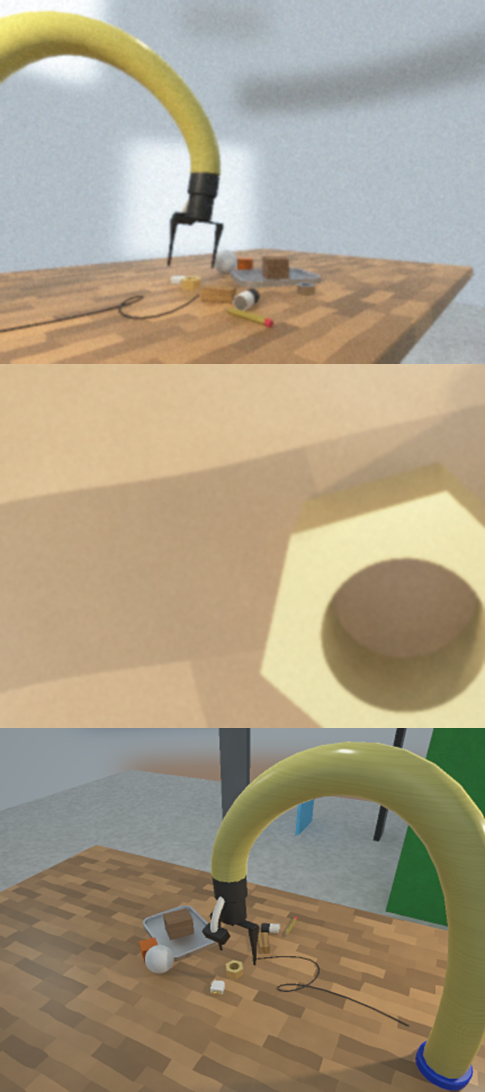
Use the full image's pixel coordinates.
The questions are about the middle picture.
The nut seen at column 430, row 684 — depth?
5.4 in
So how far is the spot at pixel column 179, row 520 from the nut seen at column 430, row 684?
1.9 in
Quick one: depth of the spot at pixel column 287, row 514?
5.7 in
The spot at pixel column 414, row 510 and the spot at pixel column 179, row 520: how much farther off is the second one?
1.1 in
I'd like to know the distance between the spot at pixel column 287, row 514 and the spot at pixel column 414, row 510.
1.2 in
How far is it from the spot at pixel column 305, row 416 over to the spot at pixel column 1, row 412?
2.0 in
